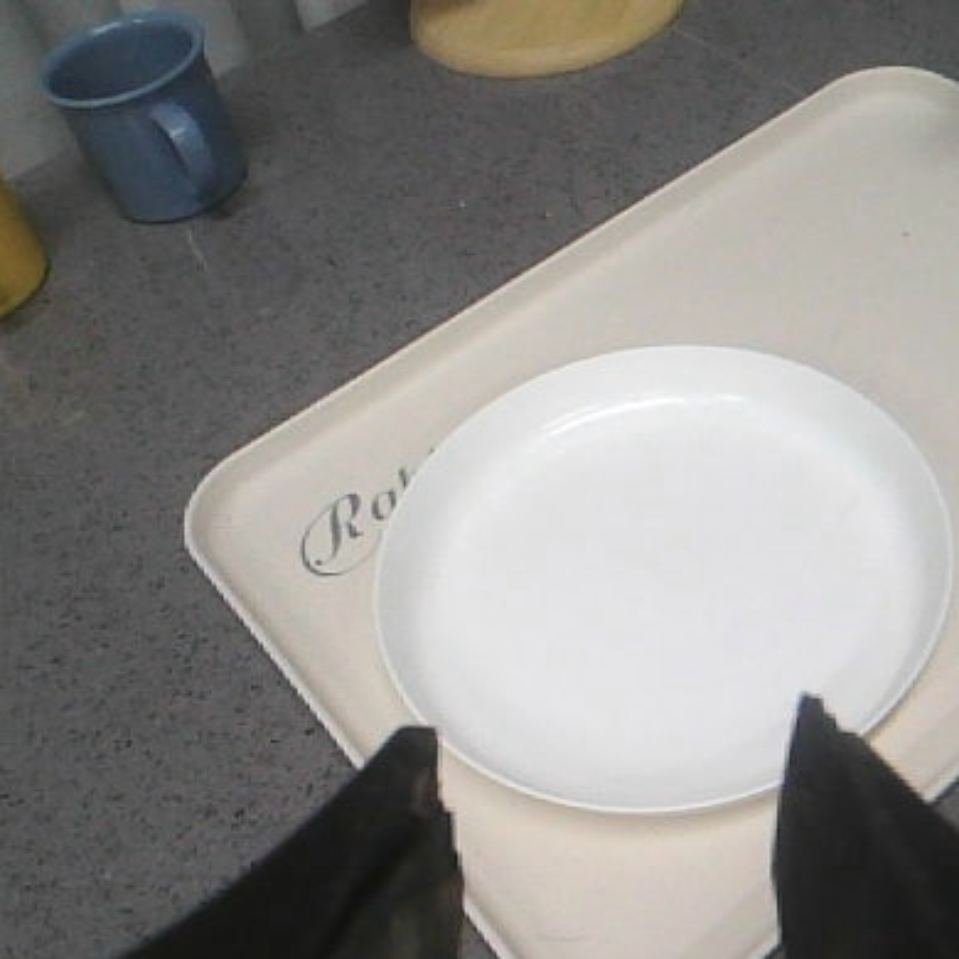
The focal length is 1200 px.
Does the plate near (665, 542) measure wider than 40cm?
no
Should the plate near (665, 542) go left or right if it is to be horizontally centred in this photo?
left
